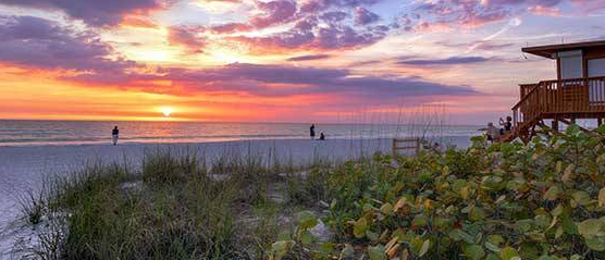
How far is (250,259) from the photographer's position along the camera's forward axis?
3327mm

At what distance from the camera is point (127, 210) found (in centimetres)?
435

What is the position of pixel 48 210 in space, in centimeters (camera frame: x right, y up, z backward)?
(-290, -93, -549)

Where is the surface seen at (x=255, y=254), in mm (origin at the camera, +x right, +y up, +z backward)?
(-344, -920, -3427)

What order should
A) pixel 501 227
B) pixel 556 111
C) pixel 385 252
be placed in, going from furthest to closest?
pixel 556 111
pixel 501 227
pixel 385 252

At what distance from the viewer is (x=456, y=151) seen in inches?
170

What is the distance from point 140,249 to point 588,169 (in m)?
3.12

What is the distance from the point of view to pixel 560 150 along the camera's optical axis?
9.48 ft

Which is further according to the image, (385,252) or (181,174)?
(181,174)

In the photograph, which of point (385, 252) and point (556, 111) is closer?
point (385, 252)

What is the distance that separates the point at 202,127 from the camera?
235 feet

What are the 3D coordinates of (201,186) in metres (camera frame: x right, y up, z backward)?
(-1.05, -0.61, -4.98)

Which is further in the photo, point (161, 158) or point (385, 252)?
point (161, 158)

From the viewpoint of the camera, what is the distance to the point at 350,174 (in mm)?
5458

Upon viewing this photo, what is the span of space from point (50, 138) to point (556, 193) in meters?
36.6

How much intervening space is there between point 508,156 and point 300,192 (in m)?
3.19

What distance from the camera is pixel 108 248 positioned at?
140 inches

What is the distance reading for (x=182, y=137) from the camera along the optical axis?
1634 inches

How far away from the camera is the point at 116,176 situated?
285 inches

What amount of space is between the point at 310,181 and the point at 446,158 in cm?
274

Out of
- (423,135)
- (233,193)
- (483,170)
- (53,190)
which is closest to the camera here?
(483,170)

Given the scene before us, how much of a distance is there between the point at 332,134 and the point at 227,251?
173ft

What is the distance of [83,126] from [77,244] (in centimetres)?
6373
